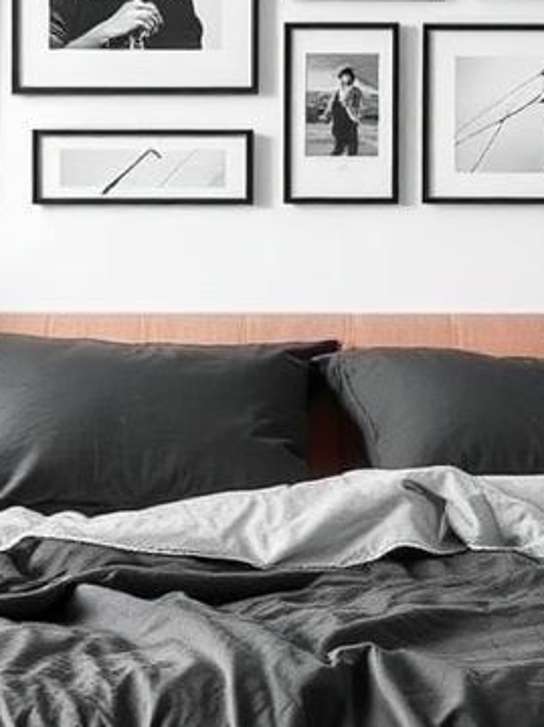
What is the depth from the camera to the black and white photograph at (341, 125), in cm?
425.8
